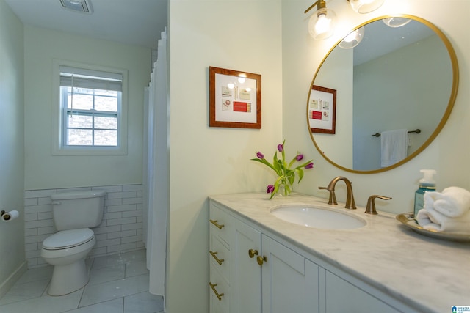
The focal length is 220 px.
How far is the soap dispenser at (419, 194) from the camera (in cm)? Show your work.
Endpoints: (427, 169), (415, 217)
True span ≈ 18.6 cm
Span in the image = √((427 − 415)² + (217 − 169)²) = 49 px
Distance = focal length × true span / span in the image = 220 × 18.6 / 49 = 83.5 cm
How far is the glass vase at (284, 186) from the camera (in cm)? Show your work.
Endpoints: (285, 178), (285, 196)
True span ≈ 11.1 cm
Span in the image = 196 − 178 = 18 px
Distance = focal length × true span / span in the image = 220 × 11.1 / 18 = 135.7 cm
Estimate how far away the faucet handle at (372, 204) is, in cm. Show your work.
Endpoints: (367, 199), (392, 199)
True span ≈ 10.8 cm
Span in the image = 392 − 367 = 25 px
Distance = focal length × true span / span in the image = 220 × 10.8 / 25 = 95.0 cm
